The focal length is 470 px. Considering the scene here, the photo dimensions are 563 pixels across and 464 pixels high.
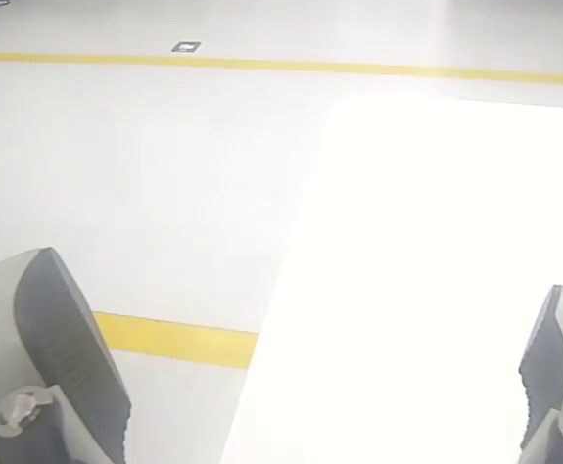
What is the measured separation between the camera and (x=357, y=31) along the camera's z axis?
245.9cm

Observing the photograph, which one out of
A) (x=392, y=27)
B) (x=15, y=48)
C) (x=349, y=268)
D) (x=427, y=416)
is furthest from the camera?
(x=15, y=48)

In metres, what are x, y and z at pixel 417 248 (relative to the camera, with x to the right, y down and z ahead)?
(0.115, 0.013, 0.389)

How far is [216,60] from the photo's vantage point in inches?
91.64

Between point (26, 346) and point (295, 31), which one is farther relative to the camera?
point (295, 31)

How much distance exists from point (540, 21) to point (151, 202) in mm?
2214

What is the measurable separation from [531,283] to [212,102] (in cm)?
184.9

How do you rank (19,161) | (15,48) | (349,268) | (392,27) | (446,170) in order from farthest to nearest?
1. (15,48)
2. (392,27)
3. (19,161)
4. (446,170)
5. (349,268)

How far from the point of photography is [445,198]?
0.432 meters

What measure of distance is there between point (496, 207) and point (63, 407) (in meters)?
0.414

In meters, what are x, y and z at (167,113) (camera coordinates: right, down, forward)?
(-0.467, -0.489, 2.008)

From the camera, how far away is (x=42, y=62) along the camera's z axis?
2.496 meters

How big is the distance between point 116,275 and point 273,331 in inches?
44.01

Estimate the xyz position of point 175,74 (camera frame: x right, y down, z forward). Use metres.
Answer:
(-0.486, -0.723, 2.253)

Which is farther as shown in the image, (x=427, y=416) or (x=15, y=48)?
(x=15, y=48)

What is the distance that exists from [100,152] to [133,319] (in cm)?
85.3

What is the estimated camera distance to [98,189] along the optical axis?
1.662 metres

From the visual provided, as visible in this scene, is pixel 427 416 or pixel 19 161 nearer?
pixel 427 416

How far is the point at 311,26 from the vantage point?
8.329ft

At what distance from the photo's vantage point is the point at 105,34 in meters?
2.701

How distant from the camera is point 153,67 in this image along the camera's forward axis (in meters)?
2.332

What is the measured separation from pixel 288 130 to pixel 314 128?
0.101m

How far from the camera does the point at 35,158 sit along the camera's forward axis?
1.850 meters
